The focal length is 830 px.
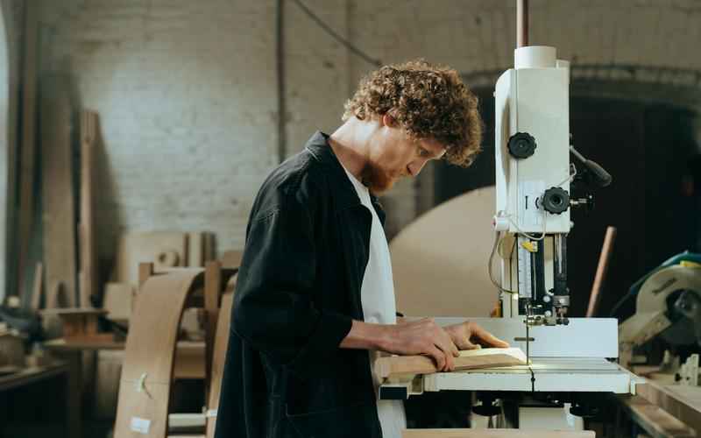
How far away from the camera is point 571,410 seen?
207 cm

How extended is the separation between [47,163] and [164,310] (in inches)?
109

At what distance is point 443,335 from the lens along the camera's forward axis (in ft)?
6.16

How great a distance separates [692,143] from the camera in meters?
5.41

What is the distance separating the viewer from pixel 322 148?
188 centimetres

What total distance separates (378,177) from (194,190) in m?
3.92

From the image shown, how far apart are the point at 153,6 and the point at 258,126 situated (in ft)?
3.73

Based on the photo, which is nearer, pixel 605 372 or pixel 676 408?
pixel 605 372

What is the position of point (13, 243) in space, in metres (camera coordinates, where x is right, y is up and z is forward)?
(-2.29, -0.17, 5.64)

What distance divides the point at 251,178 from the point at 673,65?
2.88 metres

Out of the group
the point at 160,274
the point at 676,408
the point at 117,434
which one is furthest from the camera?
the point at 160,274

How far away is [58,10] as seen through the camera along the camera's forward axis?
5.91 meters

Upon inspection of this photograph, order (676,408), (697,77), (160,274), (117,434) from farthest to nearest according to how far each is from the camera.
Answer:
(697,77)
(160,274)
(117,434)
(676,408)

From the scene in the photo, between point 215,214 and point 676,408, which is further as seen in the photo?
point 215,214

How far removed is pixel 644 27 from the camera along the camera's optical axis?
5.40m

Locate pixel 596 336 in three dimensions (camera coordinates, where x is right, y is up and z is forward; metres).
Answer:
(0.69, -0.33, 2.32)

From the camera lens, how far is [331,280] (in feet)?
5.96

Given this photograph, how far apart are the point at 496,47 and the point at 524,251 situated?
140 inches

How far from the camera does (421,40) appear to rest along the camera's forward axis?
18.5ft

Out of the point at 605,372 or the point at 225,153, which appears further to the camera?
the point at 225,153

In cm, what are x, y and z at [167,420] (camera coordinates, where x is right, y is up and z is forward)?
(-70, -78, 319)

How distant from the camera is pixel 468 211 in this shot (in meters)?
4.45

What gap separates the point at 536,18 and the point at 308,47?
1.54 metres
